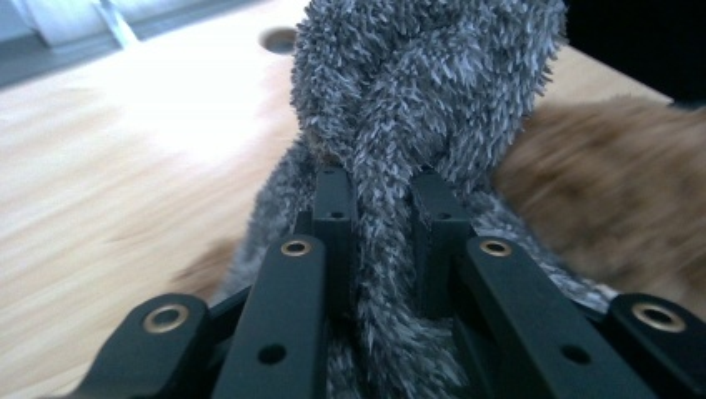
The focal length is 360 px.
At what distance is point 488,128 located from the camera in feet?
0.351

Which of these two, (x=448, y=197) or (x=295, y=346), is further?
(x=448, y=197)

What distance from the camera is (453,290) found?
0.082 m

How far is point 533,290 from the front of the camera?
6.3 cm

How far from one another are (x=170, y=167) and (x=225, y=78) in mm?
113

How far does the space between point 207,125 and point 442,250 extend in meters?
0.281

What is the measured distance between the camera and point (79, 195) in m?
0.264

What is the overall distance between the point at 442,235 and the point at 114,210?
26.1 centimetres

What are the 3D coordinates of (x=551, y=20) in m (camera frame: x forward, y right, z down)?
(0.105, 0.058, -0.052)

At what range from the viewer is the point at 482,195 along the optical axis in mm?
118

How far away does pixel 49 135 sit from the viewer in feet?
0.971

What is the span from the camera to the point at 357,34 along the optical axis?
0.111m

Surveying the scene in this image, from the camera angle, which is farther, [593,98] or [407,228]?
[593,98]

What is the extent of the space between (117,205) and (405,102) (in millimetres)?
245

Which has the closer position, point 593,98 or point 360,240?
point 360,240

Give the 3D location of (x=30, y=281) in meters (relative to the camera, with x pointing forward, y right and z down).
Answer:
(0.225, -0.203, 0.052)

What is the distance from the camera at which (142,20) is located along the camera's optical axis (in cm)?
151.9
